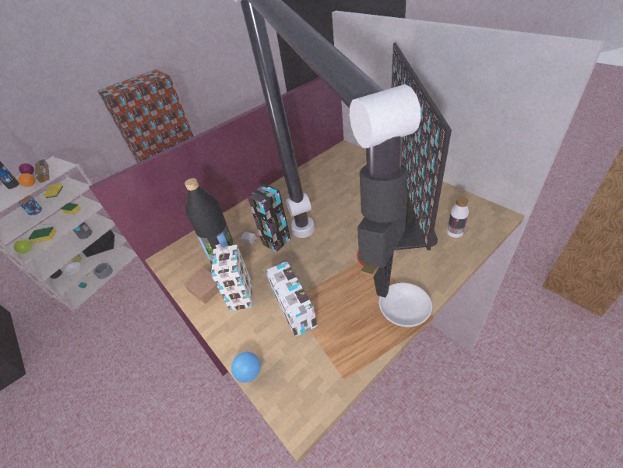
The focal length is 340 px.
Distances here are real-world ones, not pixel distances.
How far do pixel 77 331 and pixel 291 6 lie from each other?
215.5cm

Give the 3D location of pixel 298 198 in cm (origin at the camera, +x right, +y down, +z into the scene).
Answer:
(-3.8, -10.6, 102.5)

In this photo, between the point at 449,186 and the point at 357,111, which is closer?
the point at 357,111

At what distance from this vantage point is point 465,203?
3.133ft

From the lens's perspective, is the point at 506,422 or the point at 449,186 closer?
the point at 449,186

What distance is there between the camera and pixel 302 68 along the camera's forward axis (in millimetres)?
1835

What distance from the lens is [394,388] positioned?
62.97 inches

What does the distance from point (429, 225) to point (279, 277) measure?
15.30 inches

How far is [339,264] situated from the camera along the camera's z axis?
1016 millimetres

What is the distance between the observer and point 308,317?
837mm

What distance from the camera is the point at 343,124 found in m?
1.47

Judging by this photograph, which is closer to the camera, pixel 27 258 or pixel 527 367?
pixel 527 367

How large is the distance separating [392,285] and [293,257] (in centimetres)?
31.8

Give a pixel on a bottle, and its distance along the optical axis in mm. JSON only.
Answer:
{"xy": [458, 218], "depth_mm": 983}

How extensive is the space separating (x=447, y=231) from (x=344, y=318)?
1.419ft

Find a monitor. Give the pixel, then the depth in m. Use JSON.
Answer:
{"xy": [421, 160], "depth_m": 0.787}

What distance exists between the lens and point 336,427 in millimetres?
1513

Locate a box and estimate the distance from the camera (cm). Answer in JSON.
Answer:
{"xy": [202, 285], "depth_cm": 97.7}

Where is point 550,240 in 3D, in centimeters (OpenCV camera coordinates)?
(146.5, 4.0, 210.3)

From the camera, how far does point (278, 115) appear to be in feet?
2.90
